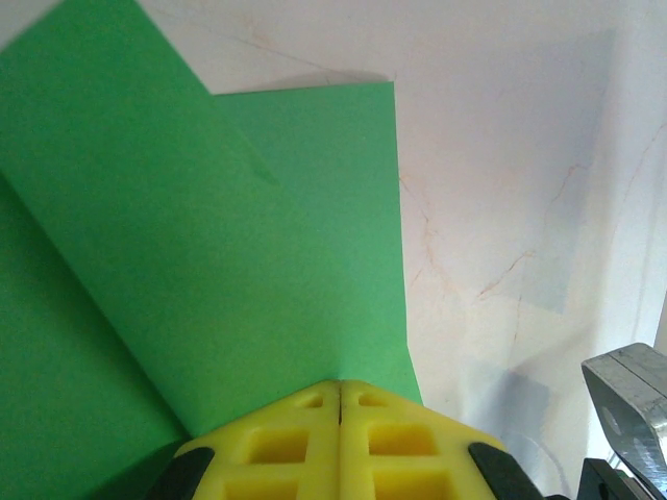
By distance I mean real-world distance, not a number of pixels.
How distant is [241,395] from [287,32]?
63mm

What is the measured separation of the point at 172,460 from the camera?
62mm

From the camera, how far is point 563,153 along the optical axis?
0.549 feet

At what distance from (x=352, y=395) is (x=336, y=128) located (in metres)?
0.053

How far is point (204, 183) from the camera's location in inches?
2.43

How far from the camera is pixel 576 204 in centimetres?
19.3

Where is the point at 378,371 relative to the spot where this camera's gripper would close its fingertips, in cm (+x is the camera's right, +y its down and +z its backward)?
(0.9, -0.5, -0.7)

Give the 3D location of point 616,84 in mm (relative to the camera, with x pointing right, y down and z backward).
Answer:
(140, -82, -202)

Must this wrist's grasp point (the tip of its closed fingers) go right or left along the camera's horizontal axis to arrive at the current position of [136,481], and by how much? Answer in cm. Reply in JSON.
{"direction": "left", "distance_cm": 3.3}

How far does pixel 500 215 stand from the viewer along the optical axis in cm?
13.8

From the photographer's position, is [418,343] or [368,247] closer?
[368,247]

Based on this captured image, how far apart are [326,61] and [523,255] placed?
11.8 cm

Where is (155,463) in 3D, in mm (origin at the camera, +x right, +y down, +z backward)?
(-29, 34, -65)

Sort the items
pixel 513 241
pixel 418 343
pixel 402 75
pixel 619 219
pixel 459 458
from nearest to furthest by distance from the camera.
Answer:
pixel 459 458, pixel 402 75, pixel 418 343, pixel 513 241, pixel 619 219

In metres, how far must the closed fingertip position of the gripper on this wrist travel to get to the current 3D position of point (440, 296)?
0.045

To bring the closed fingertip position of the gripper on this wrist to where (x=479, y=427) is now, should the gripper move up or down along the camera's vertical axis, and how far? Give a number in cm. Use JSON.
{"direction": "down", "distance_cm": 3.5}

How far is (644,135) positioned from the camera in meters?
0.262

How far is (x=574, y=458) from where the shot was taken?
0.980 feet

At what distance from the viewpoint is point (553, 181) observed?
16.6 centimetres

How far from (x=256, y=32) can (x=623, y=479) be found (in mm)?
214

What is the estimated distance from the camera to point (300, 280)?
3.07 inches

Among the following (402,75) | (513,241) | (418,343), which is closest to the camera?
(402,75)

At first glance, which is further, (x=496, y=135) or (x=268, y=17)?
(x=496, y=135)

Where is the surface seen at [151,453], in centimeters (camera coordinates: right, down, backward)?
(-2.9, 3.3, -6.5)

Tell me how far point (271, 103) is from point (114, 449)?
5.9 cm

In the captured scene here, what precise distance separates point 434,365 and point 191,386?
0.268 feet

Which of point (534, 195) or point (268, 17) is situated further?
point (534, 195)
